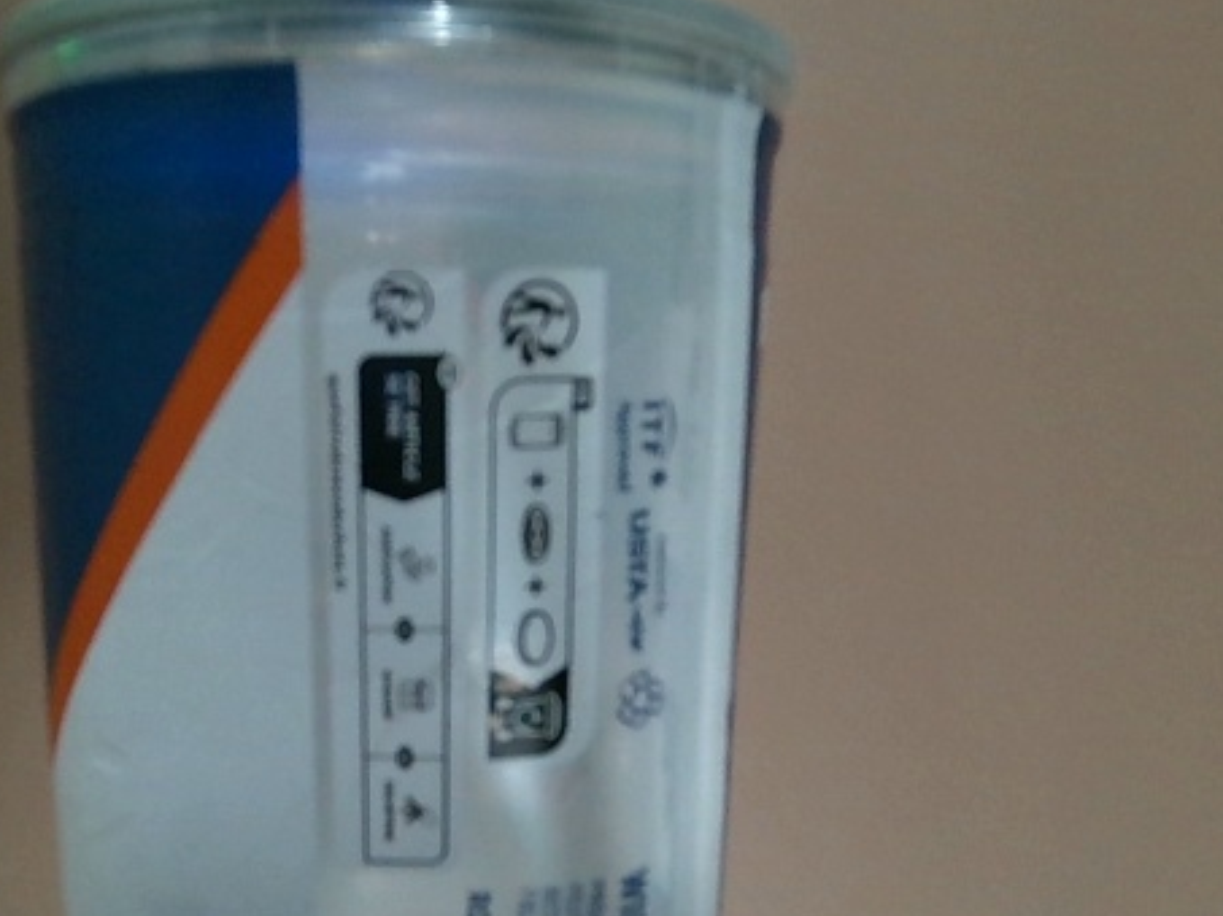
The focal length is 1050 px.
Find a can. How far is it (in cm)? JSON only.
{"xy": [398, 228], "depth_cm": 8.3}
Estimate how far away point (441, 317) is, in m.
0.083
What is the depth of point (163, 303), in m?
0.086
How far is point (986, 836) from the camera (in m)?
0.284
